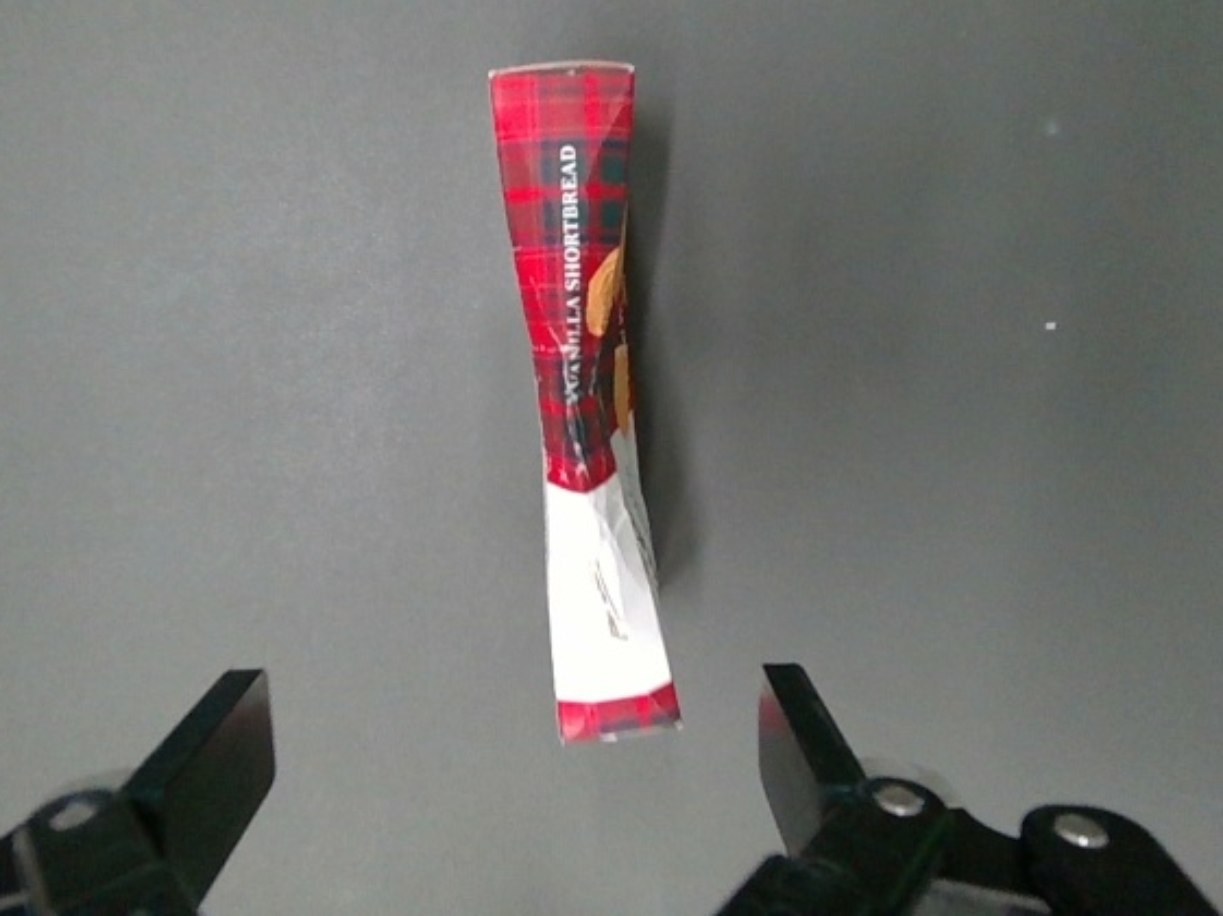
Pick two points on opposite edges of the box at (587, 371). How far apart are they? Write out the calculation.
Actual size ≈ 20.1 cm
Endpoints: (560, 65), (621, 734)
Size in the image = √((621 − 560)² + (734 − 65)²) = 672 px
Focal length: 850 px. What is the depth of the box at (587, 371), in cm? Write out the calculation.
Distance = focal length × actual size / size in the image = 850 × 20.1 / 672 = 25.4 cm
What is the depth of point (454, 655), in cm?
38.6
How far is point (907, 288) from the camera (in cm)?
36.2
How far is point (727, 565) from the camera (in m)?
0.385
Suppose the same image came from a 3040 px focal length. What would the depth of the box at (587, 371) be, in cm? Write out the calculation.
Distance = focal length × actual size / size in the image = 3040 × 20.1 / 672 = 90.9 cm
